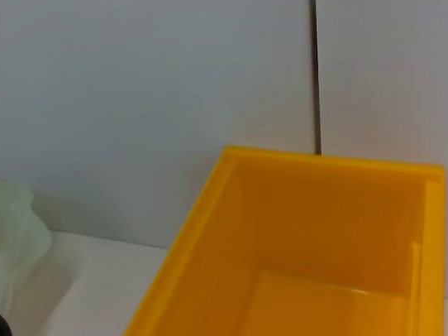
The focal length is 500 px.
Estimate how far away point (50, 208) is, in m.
0.464
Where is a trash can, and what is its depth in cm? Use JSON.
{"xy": [326, 271], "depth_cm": 37.5}
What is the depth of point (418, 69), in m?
0.275
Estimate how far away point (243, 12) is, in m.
0.281
